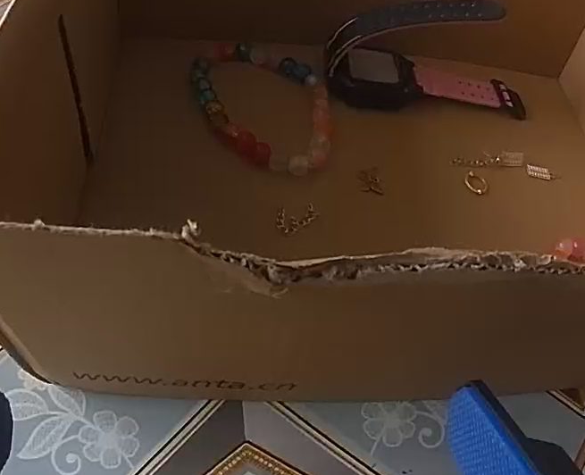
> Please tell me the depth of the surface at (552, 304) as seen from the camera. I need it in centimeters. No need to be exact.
It's roughly 13 cm from the lens.
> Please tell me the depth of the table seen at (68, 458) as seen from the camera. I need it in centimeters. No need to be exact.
It's roughly 17 cm from the lens.
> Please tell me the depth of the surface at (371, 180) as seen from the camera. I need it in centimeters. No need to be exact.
It's roughly 26 cm from the lens.
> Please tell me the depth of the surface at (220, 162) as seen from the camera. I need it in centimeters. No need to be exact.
It's roughly 26 cm from the lens.
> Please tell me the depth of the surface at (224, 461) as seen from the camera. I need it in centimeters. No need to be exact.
It's roughly 18 cm from the lens.
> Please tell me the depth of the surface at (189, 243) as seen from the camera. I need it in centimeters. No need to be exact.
It's roughly 10 cm from the lens.
